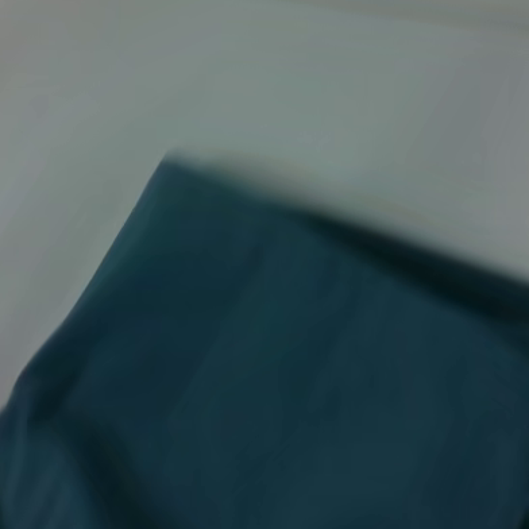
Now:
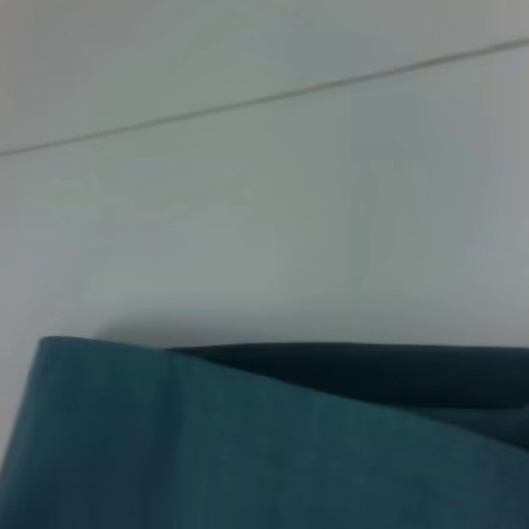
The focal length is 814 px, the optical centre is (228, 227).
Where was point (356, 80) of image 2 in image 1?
[493, 16]
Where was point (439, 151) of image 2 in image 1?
out of view
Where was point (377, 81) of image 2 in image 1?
[510, 24]
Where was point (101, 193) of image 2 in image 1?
[244, 43]
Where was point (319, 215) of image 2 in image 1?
[425, 123]
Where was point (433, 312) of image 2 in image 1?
[491, 227]
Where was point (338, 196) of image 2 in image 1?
[446, 112]
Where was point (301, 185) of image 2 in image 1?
[418, 93]
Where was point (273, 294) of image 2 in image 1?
[369, 175]
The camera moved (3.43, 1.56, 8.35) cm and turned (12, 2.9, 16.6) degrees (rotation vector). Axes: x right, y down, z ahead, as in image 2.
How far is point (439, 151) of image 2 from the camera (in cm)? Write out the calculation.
Same point in image 1: out of view, so can't triangulate
Estimated depth ~ 31.8 cm
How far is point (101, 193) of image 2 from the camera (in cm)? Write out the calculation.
Same point in image 1: (244, 43)
Lens distortion: small
With the camera's turn undone = (244, 43) rotated by (-12, -2.9, -16.6) degrees = (176, 223)
Disparity in x = 176 - 101 = 75 px
Pixels from centre = 176 - 228 = -52 px
Depth = (focal length * move right - pixels from centre * move ahead) / disparity = (814 * 3.43 - (-52) * 8.35) / 75 = (2792.02 - (-434.2)) / 75 = 3226.22 / 75 = 43.0 cm
